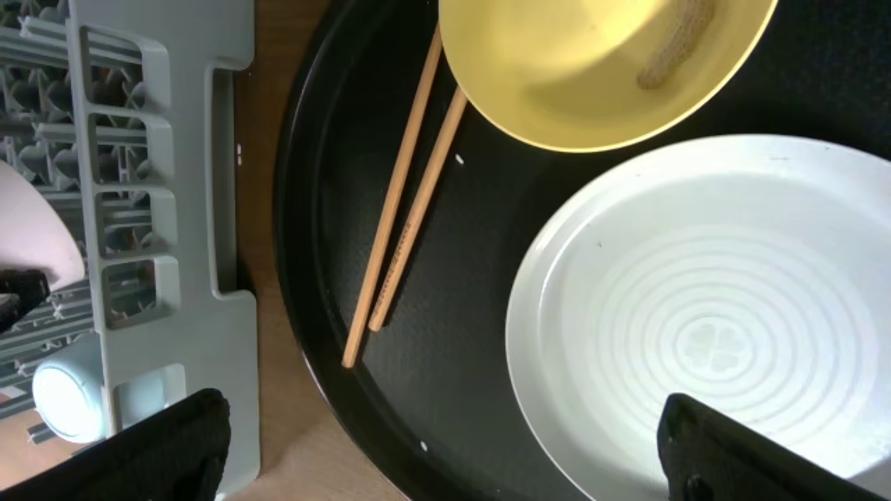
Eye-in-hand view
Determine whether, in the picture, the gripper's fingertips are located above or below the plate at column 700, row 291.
below

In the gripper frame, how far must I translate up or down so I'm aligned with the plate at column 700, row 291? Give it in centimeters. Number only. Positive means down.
3.1

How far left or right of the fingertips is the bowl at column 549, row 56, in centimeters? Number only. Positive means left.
-5.0

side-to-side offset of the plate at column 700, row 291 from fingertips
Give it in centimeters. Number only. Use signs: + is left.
-11.8

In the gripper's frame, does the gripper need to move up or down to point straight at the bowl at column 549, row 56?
up

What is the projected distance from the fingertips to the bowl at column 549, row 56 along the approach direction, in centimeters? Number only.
16.3

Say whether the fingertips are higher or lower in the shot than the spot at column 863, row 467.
higher

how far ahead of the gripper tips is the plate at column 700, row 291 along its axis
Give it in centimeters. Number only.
10.7

